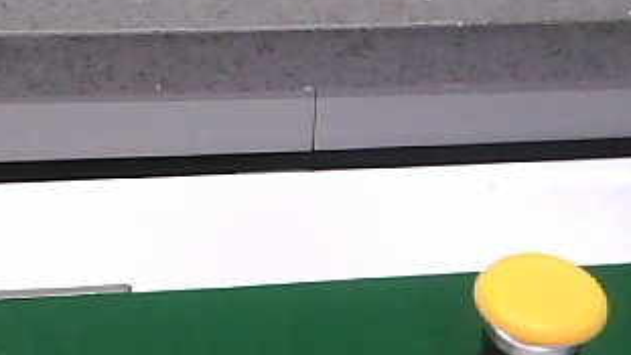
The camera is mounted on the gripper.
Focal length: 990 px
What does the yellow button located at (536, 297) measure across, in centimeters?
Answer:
About 3.7 cm.
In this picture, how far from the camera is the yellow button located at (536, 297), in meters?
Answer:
The yellow button located at (536, 297) sits about 0.295 m away.
